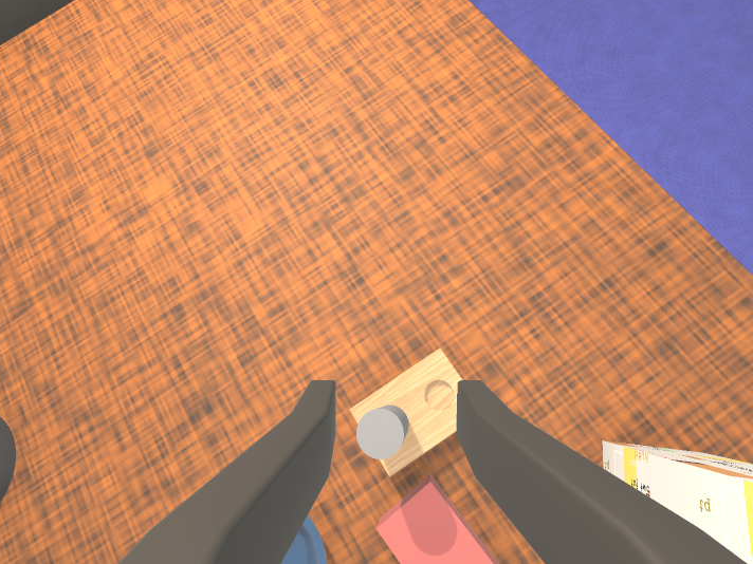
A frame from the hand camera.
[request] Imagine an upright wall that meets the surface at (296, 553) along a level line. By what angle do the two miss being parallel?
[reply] About 90°.
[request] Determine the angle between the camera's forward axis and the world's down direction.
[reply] About 16°.
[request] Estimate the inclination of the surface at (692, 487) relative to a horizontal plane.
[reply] About 90°.
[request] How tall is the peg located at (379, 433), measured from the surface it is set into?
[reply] About 6.3 centimeters.
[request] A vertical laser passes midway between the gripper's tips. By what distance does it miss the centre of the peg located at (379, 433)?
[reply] About 2.1 centimeters.
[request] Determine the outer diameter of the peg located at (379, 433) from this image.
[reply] About 2.5 centimeters.
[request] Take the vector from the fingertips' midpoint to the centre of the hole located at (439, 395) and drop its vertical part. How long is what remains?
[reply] About 2.0 centimeters.
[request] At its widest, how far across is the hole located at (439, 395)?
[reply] About 2.0 centimeters.
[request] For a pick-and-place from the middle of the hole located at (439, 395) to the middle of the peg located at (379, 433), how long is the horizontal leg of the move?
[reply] About 3.9 centimeters.
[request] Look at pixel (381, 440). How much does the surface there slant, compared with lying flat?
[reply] About 0°.
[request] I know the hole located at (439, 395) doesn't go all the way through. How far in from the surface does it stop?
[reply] About 0.4 centimeters.
